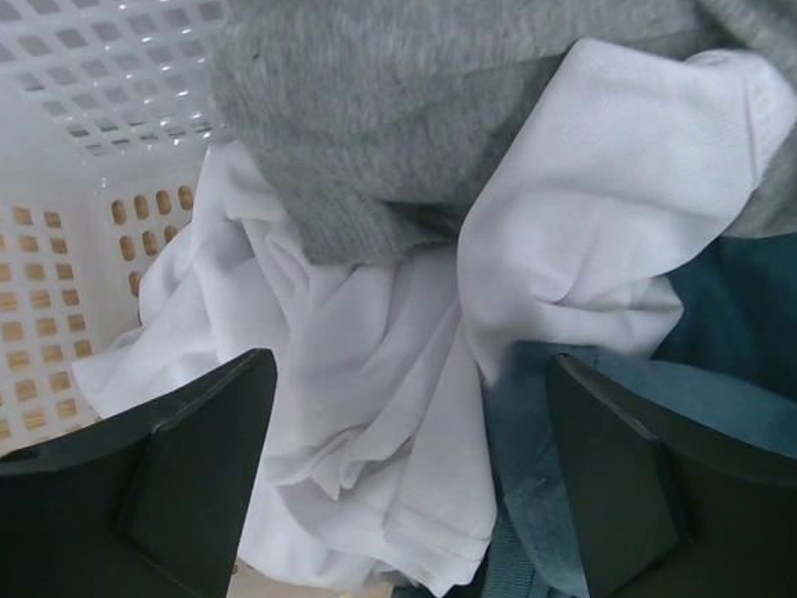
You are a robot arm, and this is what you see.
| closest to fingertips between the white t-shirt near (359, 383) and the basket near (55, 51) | white t-shirt |
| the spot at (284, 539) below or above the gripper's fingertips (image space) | below |
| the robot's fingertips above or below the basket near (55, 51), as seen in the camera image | below |
